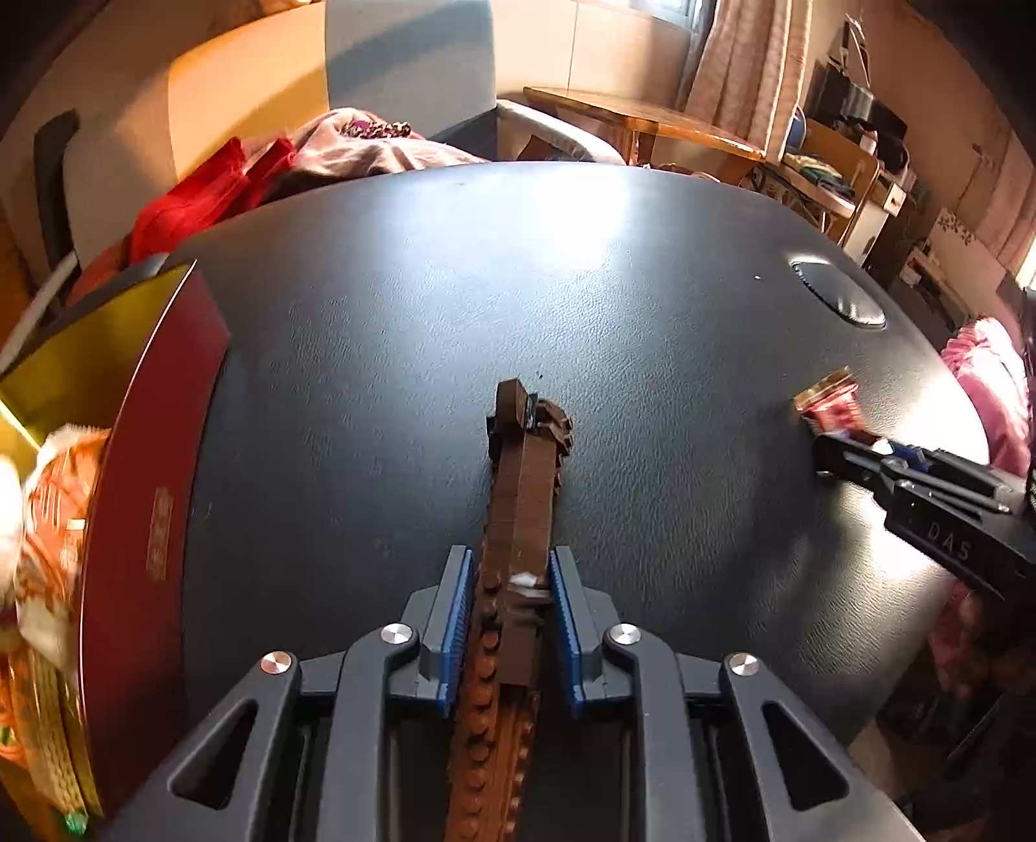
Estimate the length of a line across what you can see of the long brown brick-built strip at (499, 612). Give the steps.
Actual span ≈ 1.8 cm
Opposite edges: (473, 609), (542, 617)
Span in pixels = √((542 - 473)² + (617 - 609)²) = 69 px
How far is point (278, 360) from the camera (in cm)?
17.9
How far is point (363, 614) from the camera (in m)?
0.120
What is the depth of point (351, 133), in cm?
44.8
